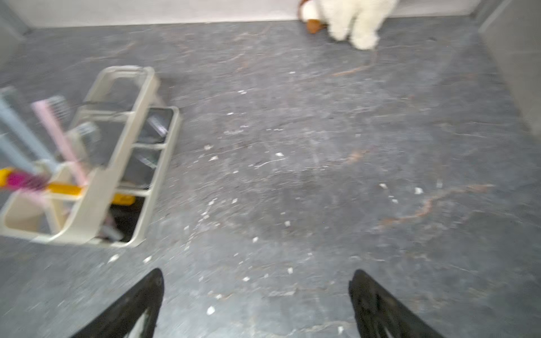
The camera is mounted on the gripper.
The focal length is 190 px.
In the photo, the white plush dog is found to the right of the gripper.
Only counting the approach direction, the white plush dog is forward of the fingertip plane by 35.9 centimeters.
